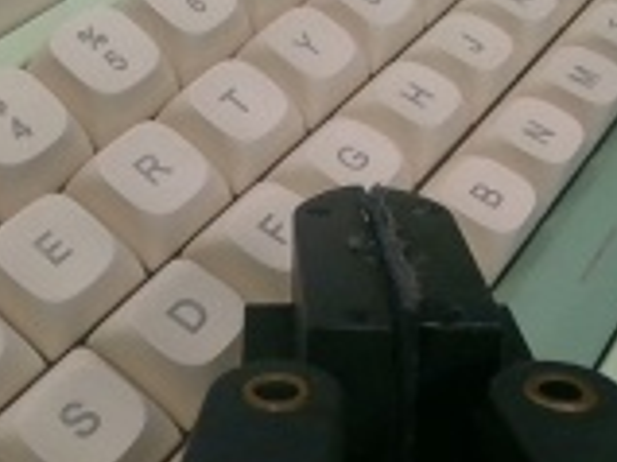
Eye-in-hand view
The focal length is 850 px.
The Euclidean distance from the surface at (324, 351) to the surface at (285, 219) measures 4.4 cm.
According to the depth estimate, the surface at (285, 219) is 11.9 cm from the camera.
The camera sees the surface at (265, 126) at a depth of 12.8 cm.
